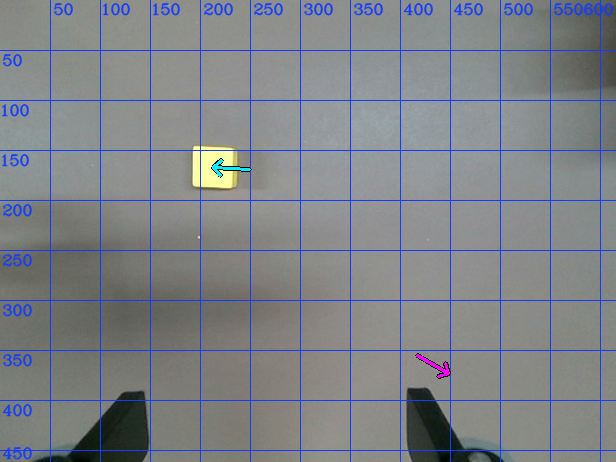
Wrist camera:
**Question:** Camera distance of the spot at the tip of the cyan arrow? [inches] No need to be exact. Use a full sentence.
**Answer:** The spot at the tip of the cyan arrow appears at a camera distance of 21 in.

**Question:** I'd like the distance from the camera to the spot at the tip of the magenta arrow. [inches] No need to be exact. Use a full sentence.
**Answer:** From the viewpoint of this photo, the spot at the tip of the magenta arrow is 24 in away.

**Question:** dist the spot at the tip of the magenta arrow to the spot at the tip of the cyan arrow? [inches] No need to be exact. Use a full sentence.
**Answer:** Taking depth into account, the spot at the tip of the magenta arrow and the spot at the tip of the cyan arrow are 17 in apart.

